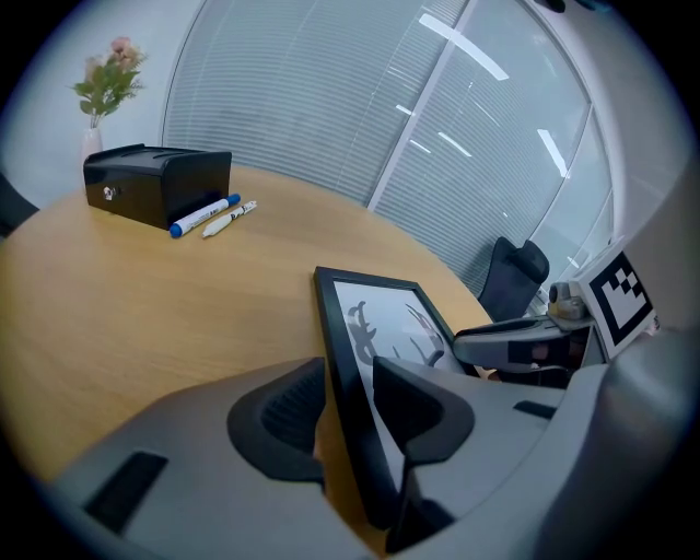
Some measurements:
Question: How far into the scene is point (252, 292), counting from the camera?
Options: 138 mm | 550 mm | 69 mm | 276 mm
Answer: 138 mm

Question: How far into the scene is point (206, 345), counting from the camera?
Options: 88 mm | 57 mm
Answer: 88 mm

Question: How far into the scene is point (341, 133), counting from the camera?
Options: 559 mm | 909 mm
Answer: 559 mm

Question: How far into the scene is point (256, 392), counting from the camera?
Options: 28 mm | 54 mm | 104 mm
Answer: 54 mm

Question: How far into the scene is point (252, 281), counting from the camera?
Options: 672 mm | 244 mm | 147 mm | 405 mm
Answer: 147 mm

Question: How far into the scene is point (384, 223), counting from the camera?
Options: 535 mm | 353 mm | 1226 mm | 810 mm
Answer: 535 mm

